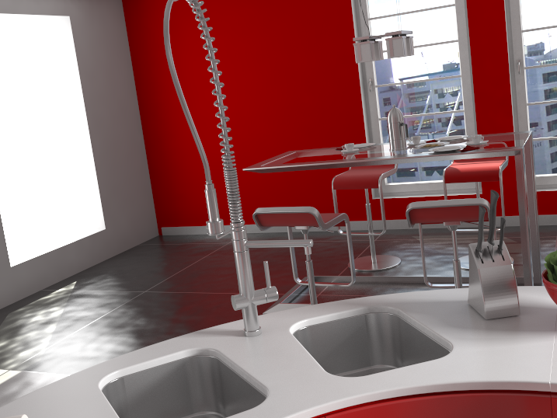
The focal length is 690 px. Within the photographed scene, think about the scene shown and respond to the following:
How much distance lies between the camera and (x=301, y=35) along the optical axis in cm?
654

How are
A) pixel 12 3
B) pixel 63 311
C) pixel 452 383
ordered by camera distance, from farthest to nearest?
1. pixel 12 3
2. pixel 63 311
3. pixel 452 383

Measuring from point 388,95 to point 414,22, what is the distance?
68 cm

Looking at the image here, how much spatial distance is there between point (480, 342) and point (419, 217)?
1893mm

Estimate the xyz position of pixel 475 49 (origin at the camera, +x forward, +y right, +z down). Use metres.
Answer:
(5.97, 1.68, -1.37)

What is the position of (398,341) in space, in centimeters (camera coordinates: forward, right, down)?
(195, 33, 37)

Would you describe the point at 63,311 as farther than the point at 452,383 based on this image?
Yes

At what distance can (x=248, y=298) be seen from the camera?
6.02 ft

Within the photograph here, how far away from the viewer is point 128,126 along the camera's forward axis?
7.26 metres

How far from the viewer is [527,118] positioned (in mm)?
6040

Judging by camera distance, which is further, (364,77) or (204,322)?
(364,77)

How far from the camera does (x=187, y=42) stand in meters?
7.03

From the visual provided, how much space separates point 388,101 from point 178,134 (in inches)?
89.2

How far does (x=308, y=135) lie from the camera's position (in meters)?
6.74

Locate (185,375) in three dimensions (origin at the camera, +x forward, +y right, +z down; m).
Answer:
(1.82, -0.25, 0.44)

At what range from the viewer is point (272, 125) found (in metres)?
6.87

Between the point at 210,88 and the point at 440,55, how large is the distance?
7.59 feet

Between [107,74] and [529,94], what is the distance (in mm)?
4038

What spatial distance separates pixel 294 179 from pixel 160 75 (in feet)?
6.04

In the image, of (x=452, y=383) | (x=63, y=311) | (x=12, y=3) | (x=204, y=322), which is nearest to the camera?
(x=452, y=383)

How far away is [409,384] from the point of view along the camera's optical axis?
4.84 ft

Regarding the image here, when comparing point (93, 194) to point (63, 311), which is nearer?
point (63, 311)

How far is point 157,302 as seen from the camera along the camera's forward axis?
5.23 meters
